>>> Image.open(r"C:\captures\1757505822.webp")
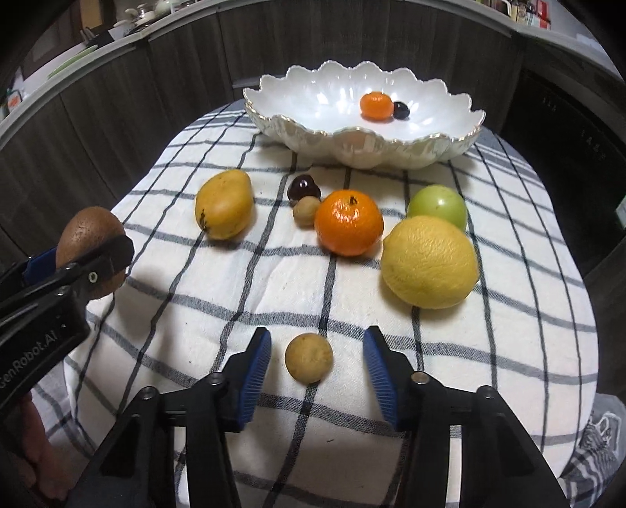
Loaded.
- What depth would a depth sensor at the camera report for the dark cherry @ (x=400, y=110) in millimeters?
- roughly 266 millimeters
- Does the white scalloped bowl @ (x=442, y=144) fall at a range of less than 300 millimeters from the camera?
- yes
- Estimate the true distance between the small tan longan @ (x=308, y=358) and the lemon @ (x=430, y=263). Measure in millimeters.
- roughly 77 millimeters
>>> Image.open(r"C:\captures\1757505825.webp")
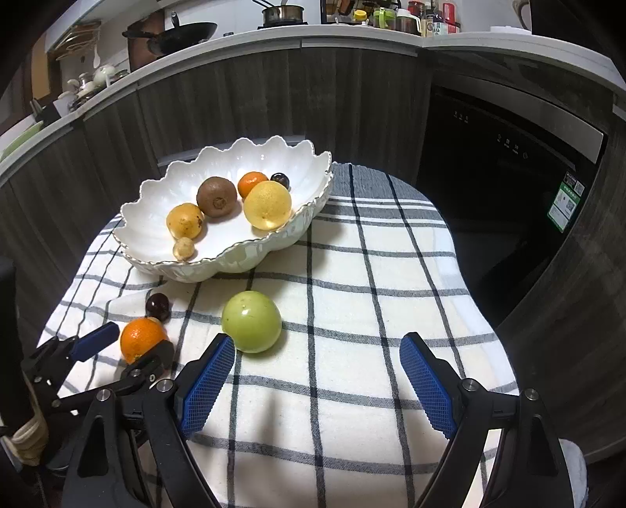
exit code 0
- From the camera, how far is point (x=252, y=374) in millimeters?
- roughly 172 millimeters
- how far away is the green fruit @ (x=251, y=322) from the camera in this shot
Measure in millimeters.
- roughly 161 millimeters
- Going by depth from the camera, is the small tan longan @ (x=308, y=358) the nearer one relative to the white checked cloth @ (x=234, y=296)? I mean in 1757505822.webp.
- yes
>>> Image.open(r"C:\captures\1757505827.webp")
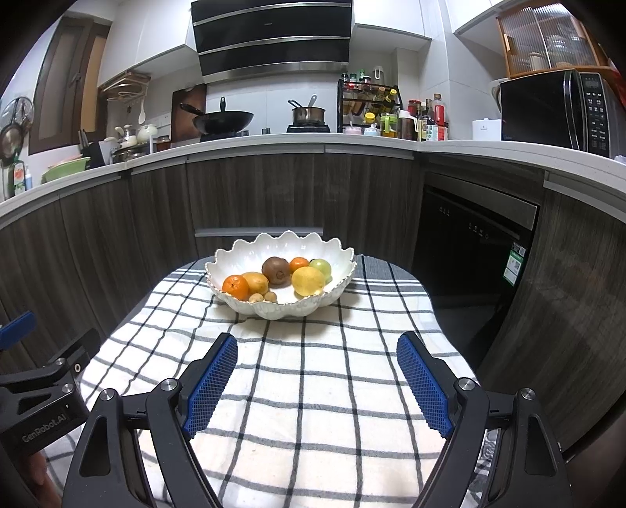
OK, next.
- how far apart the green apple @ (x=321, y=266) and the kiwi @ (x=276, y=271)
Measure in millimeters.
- roughly 86 millimeters
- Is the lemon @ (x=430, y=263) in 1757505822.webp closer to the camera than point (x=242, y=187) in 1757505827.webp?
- yes
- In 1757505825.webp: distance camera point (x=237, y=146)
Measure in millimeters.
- roughly 349 millimeters
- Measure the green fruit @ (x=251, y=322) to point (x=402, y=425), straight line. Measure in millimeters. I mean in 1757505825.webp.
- roughly 132 millimeters
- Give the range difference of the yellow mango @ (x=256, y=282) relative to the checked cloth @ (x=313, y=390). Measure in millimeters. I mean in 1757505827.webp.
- roughly 156 millimeters
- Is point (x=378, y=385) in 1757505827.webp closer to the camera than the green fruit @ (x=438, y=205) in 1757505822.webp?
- no
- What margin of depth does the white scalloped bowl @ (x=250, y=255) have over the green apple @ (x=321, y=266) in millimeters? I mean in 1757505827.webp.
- roughly 75 millimeters
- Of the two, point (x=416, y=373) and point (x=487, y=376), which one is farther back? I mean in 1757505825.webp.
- point (x=487, y=376)
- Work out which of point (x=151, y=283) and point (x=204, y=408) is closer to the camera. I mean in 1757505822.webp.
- point (x=204, y=408)
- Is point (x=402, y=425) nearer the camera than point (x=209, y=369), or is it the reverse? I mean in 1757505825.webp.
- point (x=209, y=369)
